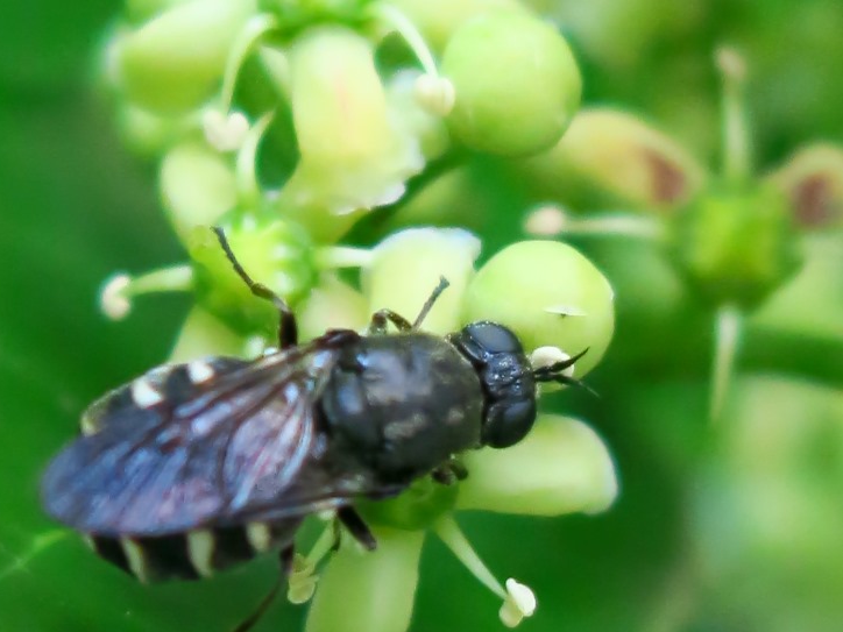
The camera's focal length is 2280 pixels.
What's the depth of the point at (63, 548) in this frame?
Answer: ~50 mm
Can you tell how far the black soldier fly is from the camera?
Answer: ~49 mm
how far away is the point at (687, 475) from the camera in this shot
Answer: ~63 mm
How far is it from the black soldier fly near (284, 444) over to the point at (169, 54)?
Answer: ~9 mm
Along the viewing direction, how far away is the point at (323, 629)?
Answer: ~49 mm
Could you estimate how far the point at (169, 54) is from the camera?
Answer: ~50 mm
From the point at (323, 629), how far is the point at (63, 548)?
Answer: ~6 mm
